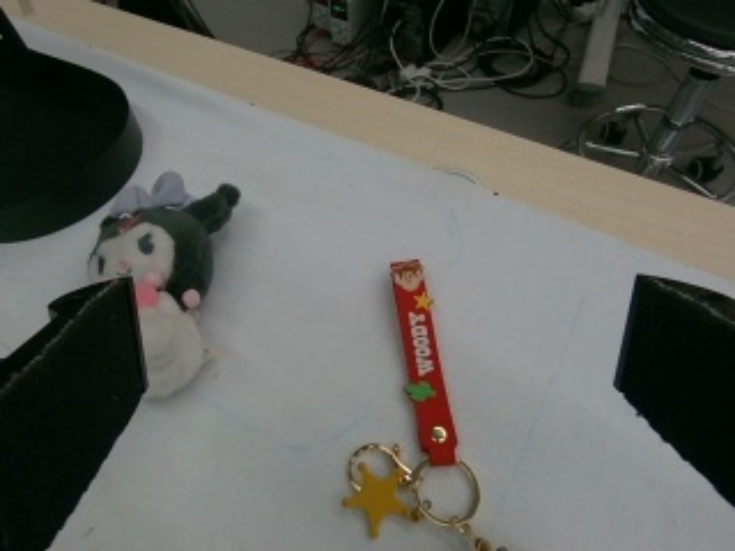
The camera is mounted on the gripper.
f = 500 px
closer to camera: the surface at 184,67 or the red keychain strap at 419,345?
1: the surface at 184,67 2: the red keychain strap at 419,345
2: the red keychain strap at 419,345
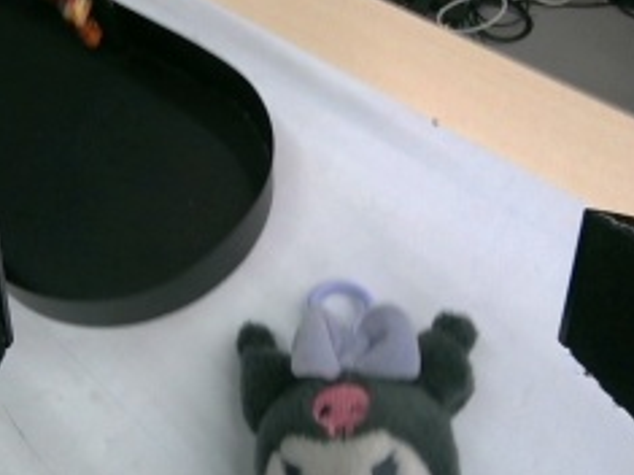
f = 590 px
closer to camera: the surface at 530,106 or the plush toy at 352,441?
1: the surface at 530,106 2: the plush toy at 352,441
2: the plush toy at 352,441
